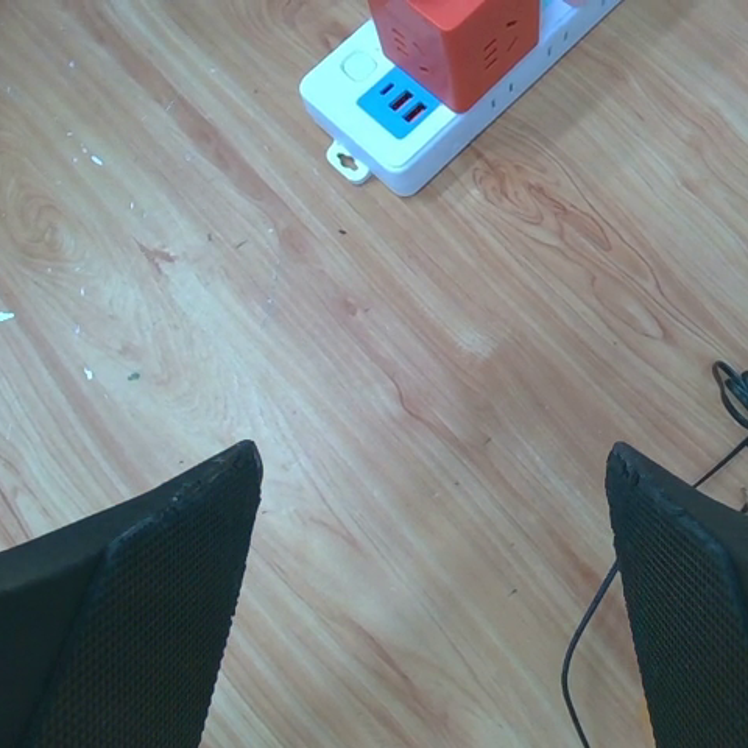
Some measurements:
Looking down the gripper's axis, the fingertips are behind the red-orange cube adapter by 20.8 centimetres.
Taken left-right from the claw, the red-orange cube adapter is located 0.5 centimetres to the right.
